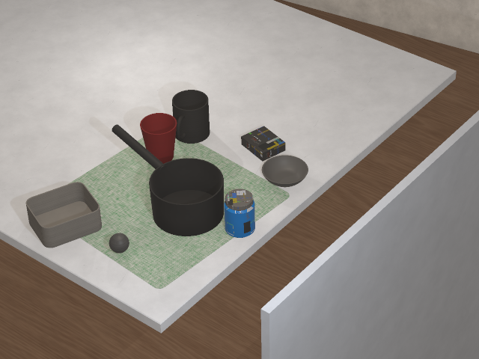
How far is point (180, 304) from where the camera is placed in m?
2.67

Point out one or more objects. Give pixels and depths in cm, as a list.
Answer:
- pot [182, 189]: 295.6 cm
- mug [191, 116]: 305.4 cm

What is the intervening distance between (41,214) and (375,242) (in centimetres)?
80.4

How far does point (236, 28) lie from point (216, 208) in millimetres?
854

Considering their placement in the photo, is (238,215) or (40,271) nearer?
(238,215)

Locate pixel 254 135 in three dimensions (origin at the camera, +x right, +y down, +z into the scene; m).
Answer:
(0.036, -0.108, 3.083)

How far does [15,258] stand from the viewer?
4.19m

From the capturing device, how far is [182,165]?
9.560 feet

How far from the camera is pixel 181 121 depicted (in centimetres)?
307.1

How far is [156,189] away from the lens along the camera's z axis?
290.1 centimetres

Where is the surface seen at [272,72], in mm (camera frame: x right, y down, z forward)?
(89, -285, 3344)

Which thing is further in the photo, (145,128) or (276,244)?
(276,244)

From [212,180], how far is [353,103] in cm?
51.4

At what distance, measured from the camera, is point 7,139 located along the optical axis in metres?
3.14

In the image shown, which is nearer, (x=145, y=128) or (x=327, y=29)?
(x=145, y=128)

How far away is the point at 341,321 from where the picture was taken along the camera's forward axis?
2612 mm

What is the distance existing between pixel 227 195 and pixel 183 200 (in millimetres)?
171

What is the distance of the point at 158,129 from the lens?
306.0 centimetres
